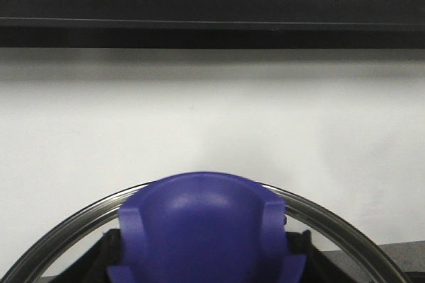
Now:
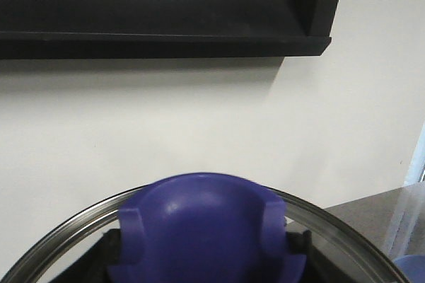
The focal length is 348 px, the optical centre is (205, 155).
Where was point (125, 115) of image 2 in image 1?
[309, 107]
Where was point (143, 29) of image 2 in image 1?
[361, 18]
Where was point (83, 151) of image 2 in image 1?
[265, 140]
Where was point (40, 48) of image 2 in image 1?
[264, 39]
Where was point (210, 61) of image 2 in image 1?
[409, 53]
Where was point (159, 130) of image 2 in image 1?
[340, 125]
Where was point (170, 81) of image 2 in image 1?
[361, 74]
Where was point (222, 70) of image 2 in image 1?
[420, 63]
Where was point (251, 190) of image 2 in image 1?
moved
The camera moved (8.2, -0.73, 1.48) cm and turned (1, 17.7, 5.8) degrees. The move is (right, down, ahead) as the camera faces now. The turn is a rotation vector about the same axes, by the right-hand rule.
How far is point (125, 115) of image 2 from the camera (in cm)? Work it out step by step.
Same point in image 1: (309, 107)
Lens distortion: small
With the camera's turn undone = (309, 107) rotated by (-1, -17.7, -5.8) degrees = (194, 110)
Parallax in x = 194 − 125 = 69 px
Pixels from centre = 194 − 205 = -11 px
Depth = (focal length × move right − pixels from centre × move ahead) ÷ parallax = (348 × 8.2 − (-11) × 1.48) ÷ 69 = (2853.6 − (-16.28)) ÷ 69 = 2869.88 ÷ 69 = 41.6 cm
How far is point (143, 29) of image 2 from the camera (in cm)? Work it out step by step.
Same point in image 1: (361, 18)
Lens distortion: small
With the camera's turn undone = (361, 18) rotated by (-1, -17.7, -5.8) degrees = (231, 26)
Parallax in x = 231 − 143 = 88 px
Pixels from centre = 231 − 205 = 26 px
Depth = (focal length × move right − pixels from centre × move ahead) ÷ parallax = (348 × 8.2 − 26 × 1.48) ÷ 88 = (2853.6 − 38.48) ÷ 88 = 2815.12 ÷ 88 = 32.0 cm
